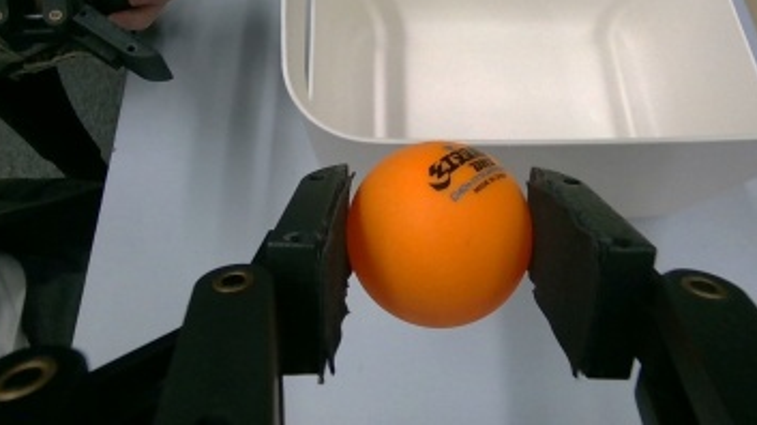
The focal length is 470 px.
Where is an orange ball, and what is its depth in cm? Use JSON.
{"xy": [438, 213], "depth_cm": 7.4}
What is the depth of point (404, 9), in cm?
35.6
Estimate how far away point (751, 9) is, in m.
0.400
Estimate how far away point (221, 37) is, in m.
0.361
